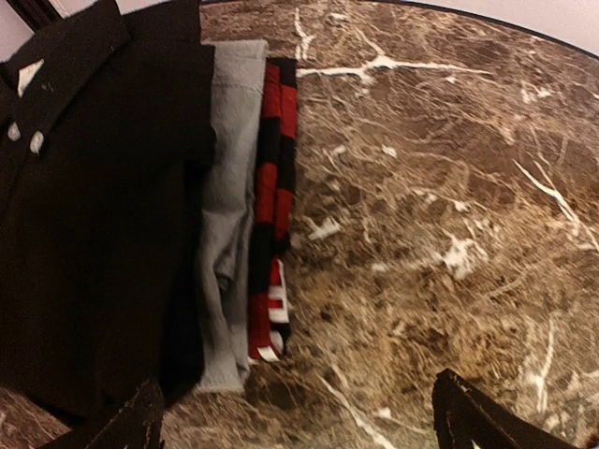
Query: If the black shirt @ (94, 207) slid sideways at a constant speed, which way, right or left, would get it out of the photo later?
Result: right
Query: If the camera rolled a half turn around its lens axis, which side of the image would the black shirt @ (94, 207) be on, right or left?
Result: right
